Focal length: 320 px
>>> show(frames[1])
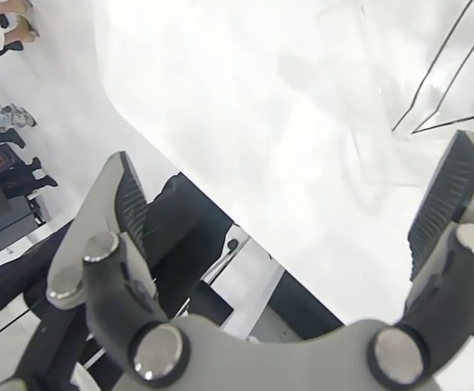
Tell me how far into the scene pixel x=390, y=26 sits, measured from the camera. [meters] 0.135 m
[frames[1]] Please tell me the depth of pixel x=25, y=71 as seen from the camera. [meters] 2.390 m
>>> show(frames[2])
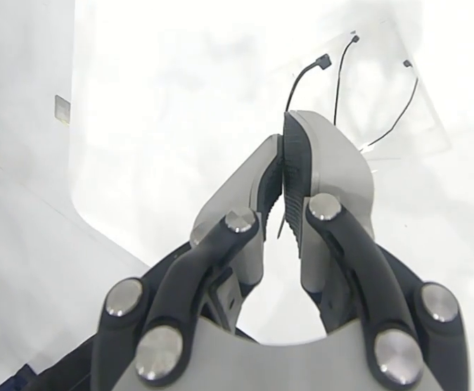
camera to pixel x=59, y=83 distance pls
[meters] 1.368 m
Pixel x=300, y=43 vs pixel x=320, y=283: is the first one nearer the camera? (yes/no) no
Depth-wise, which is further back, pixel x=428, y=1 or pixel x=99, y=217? pixel x=99, y=217
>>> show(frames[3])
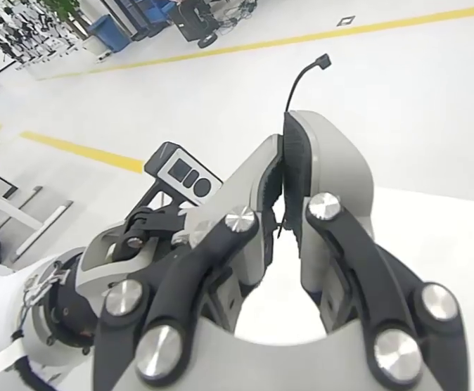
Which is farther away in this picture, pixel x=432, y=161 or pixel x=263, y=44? pixel x=263, y=44
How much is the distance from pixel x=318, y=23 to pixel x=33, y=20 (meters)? 5.634 m
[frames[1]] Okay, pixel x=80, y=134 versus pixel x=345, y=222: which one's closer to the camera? pixel x=345, y=222
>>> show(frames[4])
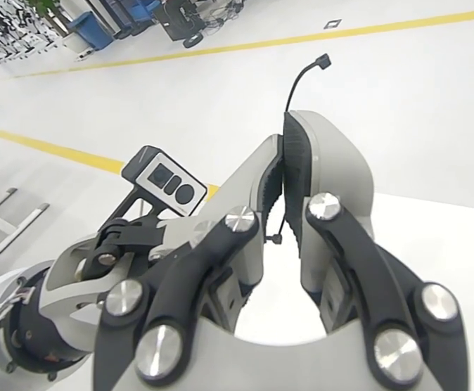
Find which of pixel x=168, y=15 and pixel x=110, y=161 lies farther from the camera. pixel x=168, y=15
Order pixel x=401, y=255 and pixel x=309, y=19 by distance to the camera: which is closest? pixel x=401, y=255
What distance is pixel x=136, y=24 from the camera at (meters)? 4.672 m
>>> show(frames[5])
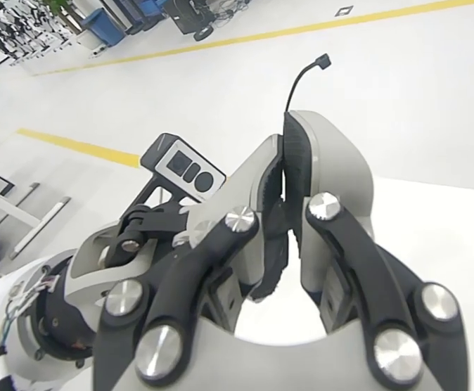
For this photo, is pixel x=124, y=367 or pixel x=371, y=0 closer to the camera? pixel x=124, y=367
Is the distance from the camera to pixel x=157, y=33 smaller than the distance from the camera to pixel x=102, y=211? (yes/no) no
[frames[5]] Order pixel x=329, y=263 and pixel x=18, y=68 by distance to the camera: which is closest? pixel x=329, y=263
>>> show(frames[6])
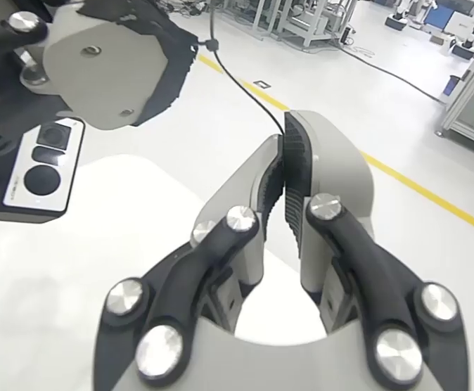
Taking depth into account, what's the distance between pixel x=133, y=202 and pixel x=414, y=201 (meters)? 1.795 m
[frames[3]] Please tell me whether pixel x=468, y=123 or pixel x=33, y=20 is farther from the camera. pixel x=33, y=20
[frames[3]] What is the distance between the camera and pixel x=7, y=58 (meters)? 6.376 m
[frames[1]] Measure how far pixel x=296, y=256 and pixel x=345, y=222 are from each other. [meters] 0.089 m
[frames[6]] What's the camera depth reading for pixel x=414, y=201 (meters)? 1.798 m
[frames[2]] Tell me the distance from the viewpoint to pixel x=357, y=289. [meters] 0.072 m
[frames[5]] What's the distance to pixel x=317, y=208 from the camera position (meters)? 0.088 m
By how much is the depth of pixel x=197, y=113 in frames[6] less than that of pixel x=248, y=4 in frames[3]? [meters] 1.432 m
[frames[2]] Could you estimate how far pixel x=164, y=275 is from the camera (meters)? 0.084 m
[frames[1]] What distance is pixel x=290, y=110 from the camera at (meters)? 0.211 m
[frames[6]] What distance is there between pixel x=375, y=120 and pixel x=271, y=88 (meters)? 0.964 m
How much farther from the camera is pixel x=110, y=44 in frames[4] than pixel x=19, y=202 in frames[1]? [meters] 1.144 m
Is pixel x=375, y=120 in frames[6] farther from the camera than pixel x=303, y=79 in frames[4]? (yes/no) yes
